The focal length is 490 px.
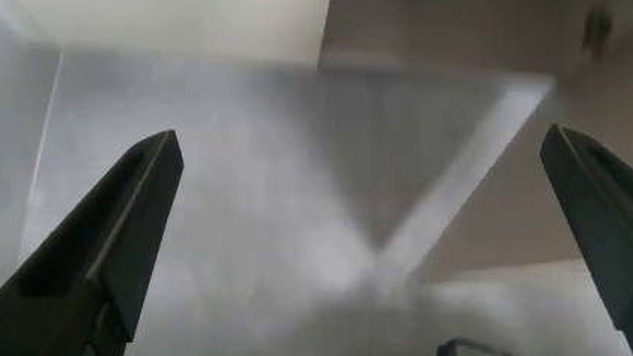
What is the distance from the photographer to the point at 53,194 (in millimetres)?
777

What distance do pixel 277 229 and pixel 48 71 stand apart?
0.446 metres

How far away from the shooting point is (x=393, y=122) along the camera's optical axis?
2.745 feet

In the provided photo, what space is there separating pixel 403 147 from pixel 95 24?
19.70 inches

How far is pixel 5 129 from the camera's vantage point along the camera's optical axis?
68.6cm

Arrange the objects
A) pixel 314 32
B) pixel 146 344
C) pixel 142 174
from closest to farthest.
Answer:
pixel 142 174
pixel 314 32
pixel 146 344

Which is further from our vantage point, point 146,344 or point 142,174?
point 146,344

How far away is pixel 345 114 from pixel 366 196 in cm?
14.4

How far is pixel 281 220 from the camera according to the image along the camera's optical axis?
79.8 cm

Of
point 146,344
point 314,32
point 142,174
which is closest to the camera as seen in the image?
point 142,174

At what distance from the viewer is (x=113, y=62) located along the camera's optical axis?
2.735 feet

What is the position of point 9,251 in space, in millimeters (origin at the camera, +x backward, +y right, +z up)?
(-741, -464, -111)

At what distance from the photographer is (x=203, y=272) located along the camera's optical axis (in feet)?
2.540

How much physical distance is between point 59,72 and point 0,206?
0.240 metres

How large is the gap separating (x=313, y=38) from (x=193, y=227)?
37.0 centimetres

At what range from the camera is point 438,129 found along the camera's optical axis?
838mm

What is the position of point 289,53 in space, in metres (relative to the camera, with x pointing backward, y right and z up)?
(-0.639, -0.036, 0.164)

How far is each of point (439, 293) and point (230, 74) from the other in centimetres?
51.1

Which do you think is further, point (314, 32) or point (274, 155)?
point (274, 155)

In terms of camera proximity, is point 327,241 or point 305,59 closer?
point 305,59

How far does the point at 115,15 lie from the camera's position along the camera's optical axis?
0.575 metres

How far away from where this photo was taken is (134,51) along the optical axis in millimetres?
659

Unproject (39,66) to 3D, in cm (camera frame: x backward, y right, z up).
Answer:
(-74.7, -42.6, 17.1)
